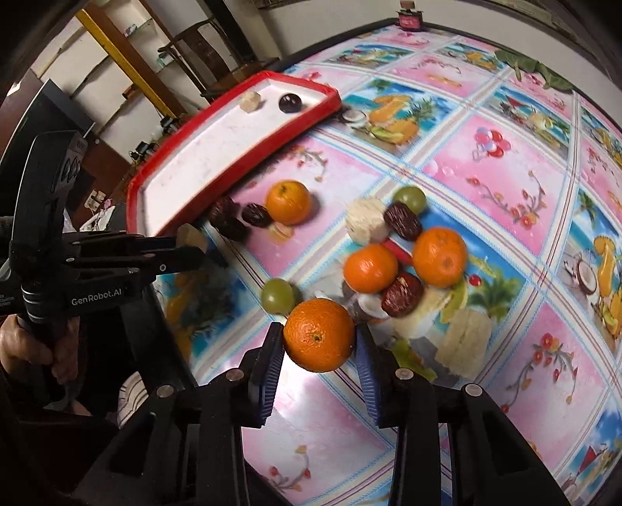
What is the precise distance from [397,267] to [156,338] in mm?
235

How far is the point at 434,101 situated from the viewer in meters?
0.207

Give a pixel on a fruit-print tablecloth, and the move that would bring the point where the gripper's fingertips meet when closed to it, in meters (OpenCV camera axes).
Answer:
[485, 164], offset (0.153, -0.131, 0.034)

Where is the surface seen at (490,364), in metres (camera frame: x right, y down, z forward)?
(0.114, 0.064, 0.118)

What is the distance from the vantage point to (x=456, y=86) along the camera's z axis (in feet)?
0.685

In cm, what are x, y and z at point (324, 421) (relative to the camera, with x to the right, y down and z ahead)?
(0.5, 10.2, 13.6)

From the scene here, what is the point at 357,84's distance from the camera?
0.838ft

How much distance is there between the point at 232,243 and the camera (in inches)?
8.25

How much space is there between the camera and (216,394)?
65 millimetres

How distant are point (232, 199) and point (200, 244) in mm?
76

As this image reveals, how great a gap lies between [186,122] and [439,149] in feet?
6.212

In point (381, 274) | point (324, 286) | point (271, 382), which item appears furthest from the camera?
point (324, 286)

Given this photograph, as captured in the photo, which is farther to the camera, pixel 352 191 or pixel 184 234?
pixel 352 191

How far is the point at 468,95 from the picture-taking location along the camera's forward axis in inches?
7.78

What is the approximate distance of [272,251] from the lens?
194mm

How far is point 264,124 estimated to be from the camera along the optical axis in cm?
26.4

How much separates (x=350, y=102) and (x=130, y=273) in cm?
28.9

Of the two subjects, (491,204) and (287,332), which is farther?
(491,204)
